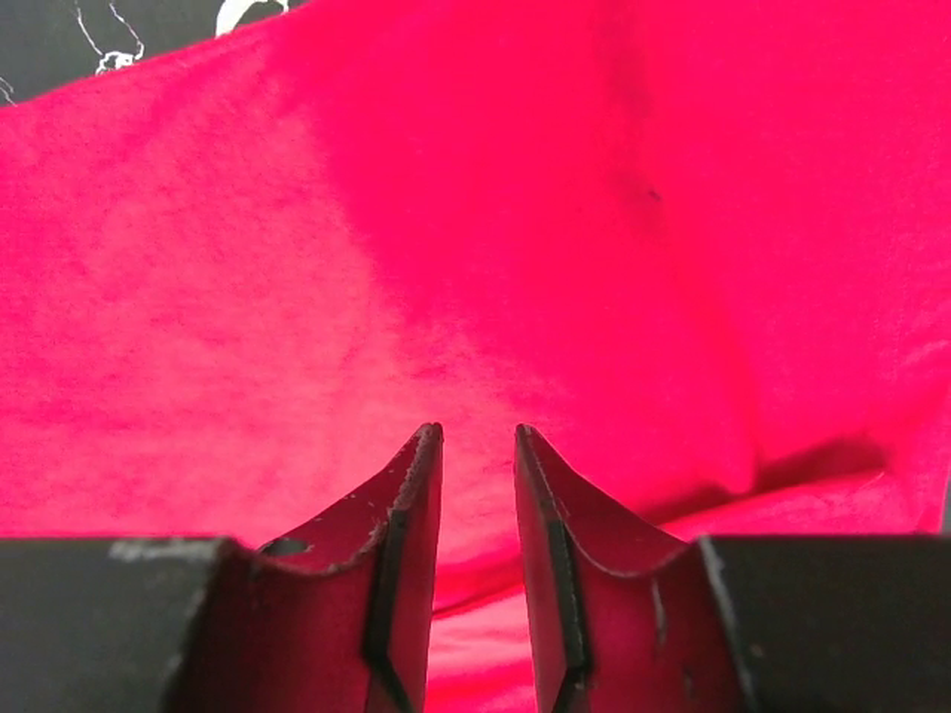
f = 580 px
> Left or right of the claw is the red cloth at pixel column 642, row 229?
For the red cloth at pixel column 642, row 229, it's right.
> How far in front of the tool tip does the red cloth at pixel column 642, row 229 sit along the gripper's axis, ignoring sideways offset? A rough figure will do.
7 cm along the approach axis.
